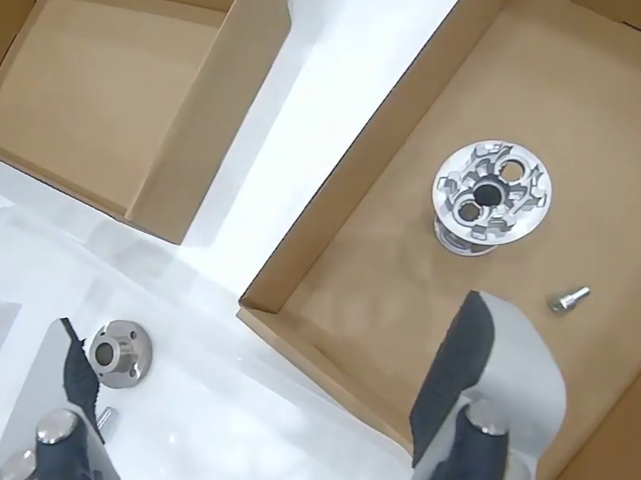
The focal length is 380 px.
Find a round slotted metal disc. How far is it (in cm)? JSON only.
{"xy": [494, 194], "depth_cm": 20.1}
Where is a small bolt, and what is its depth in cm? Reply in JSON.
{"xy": [569, 298], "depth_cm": 22.3}
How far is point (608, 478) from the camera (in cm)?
18.1
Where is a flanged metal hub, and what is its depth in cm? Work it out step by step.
Pixel: (122, 353)
Edges: (120, 320), (120, 388)
Size in the image = 388 - 320 = 68 px
Real size: about 5.4 cm
Distance from the camera = focal length * real size / size in the image = 380 * 5.4 / 68 = 30.2 cm
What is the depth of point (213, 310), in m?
0.298
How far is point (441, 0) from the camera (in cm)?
28.0
